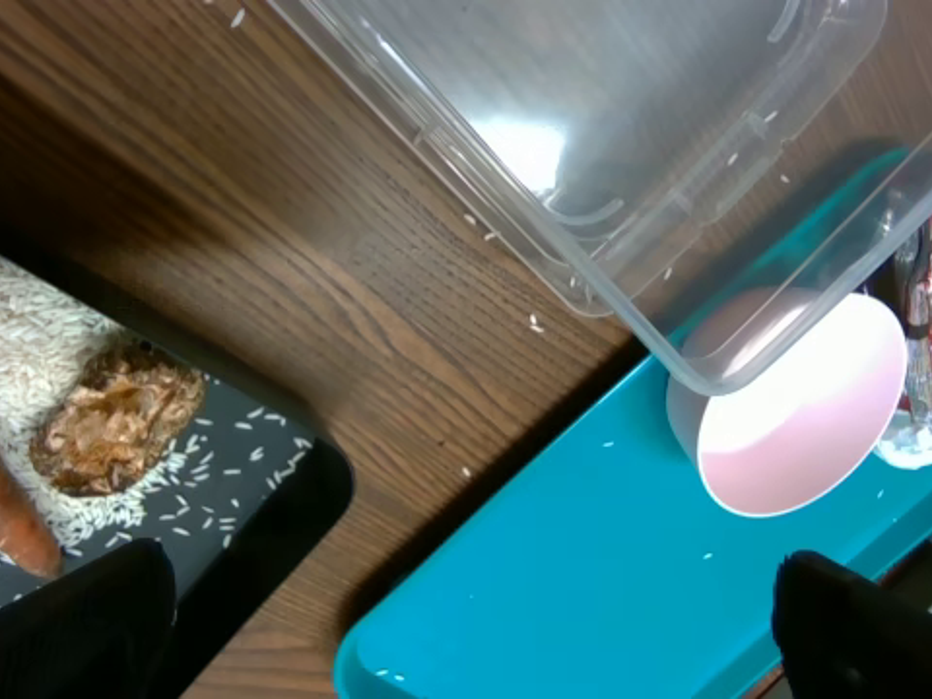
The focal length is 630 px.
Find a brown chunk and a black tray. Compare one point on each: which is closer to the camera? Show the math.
Brown chunk: pixel (131, 406), depth ≈ 21.8 cm
Black tray: pixel (230, 579), depth ≈ 27.4 cm
Depths: 21.8 < 27.4
Closer: brown chunk
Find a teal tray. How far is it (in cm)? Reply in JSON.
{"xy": [593, 593], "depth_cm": 37.6}
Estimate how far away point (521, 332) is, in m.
0.287
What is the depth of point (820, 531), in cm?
42.7
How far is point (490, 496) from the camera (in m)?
0.321
